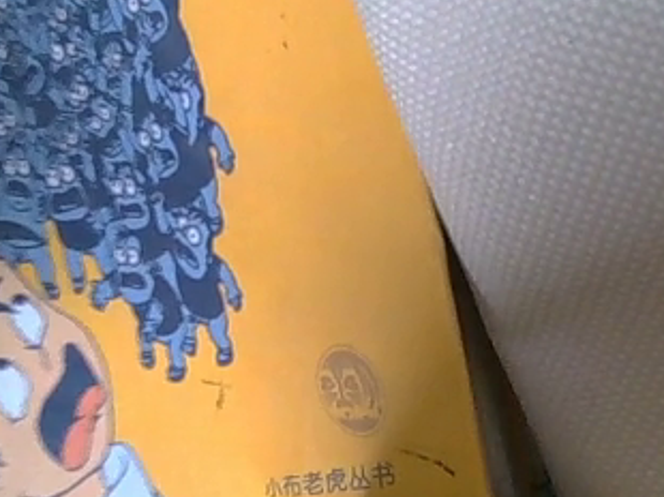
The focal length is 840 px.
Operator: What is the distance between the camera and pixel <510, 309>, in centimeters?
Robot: Around 8.0 cm.
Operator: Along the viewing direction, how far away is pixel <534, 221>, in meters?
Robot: Roughly 0.074 m from the viewpoint.
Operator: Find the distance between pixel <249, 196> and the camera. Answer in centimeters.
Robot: 9.6 cm.
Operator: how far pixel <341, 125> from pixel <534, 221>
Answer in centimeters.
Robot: Around 2.5 cm, point to point.
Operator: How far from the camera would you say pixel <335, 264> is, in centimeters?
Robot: 9.1 cm or so.
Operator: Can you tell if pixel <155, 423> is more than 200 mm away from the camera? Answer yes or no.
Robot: no
